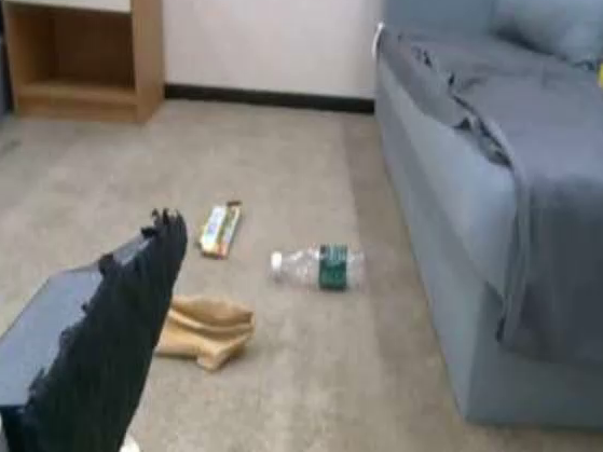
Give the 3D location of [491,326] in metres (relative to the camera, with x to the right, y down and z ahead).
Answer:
(0.256, 0.101, 0.681)

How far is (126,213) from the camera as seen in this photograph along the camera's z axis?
1.267m

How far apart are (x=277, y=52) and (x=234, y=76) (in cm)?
18.1

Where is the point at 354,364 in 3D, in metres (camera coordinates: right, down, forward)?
(0.089, 0.170, 0.854)

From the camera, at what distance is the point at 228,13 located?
2014mm

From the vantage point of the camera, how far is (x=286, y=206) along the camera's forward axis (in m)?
1.335

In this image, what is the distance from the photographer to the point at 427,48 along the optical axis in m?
1.247

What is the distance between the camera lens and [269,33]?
6.655 ft

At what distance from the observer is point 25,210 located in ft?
4.098

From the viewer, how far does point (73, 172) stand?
1439 mm

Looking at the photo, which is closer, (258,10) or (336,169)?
(336,169)

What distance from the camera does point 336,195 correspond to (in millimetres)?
1413

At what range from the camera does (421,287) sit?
105.1cm

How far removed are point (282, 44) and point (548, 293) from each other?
1.600 metres

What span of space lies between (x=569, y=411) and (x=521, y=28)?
3.463 ft

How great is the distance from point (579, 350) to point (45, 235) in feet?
3.371

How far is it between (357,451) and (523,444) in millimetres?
241

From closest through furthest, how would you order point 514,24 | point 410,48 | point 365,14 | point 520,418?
point 520,418
point 410,48
point 514,24
point 365,14

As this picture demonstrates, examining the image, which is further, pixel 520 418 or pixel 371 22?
pixel 371 22

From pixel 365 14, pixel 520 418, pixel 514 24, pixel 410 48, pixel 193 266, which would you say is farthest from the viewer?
pixel 365 14

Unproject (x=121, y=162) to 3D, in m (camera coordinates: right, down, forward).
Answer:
(-0.491, -0.132, 1.516)

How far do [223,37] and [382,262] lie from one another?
118.2 cm

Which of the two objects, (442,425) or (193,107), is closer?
(442,425)
